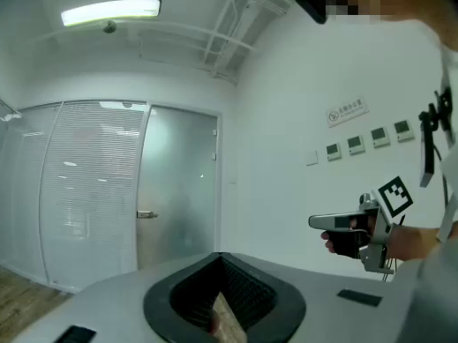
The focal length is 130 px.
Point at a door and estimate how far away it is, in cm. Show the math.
Pixel: (183, 195)
Endpoints: (138, 186), (214, 188)
Size in the image = √((214 − 138)² + (188 − 186)²) = 76 px
Real size ≈ 79.4 cm
Depth = focal length × real size ÷ size in the image = 130 × 79.4 ÷ 76 = 135.8 cm
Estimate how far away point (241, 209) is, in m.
1.390
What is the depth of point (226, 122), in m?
1.520
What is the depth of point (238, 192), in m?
1.455
